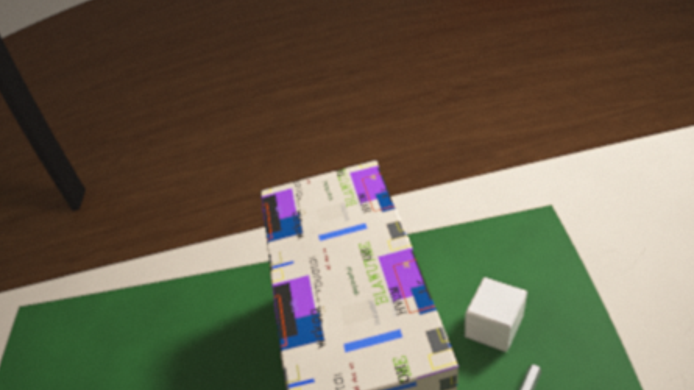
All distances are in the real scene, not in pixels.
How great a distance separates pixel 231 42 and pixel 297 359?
2445 mm

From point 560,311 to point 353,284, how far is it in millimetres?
168

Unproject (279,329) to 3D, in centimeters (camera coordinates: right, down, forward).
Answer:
(-3.2, 6.4, 24.0)

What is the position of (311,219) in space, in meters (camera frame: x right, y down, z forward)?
(-0.020, 0.014, 0.294)

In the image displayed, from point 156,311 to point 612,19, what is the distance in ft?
7.64

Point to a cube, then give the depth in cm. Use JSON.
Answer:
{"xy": [495, 314], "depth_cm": 30.5}

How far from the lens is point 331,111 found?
179.3 cm

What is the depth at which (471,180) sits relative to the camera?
446 mm

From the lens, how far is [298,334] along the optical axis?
23.6cm

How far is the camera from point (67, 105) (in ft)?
7.72

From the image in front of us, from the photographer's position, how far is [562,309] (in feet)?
1.09

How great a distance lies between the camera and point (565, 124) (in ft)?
5.03

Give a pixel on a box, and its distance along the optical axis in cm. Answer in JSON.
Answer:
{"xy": [354, 320], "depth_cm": 23.7}

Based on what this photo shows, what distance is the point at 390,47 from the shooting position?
2100 millimetres

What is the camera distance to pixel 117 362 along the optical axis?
1.171 ft
